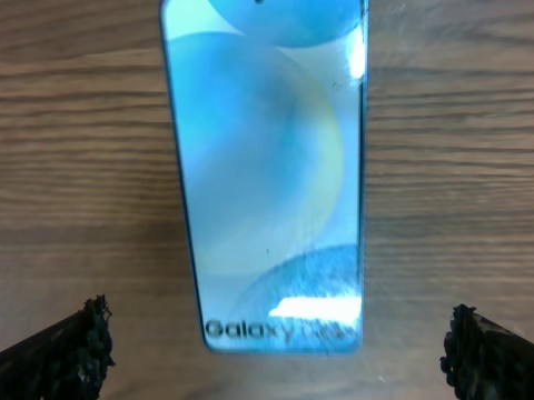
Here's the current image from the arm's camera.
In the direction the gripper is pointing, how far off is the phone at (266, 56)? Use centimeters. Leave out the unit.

7.1

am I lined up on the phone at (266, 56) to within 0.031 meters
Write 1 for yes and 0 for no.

0

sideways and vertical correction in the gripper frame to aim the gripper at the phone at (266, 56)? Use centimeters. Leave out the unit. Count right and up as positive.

-0.6, 6.2

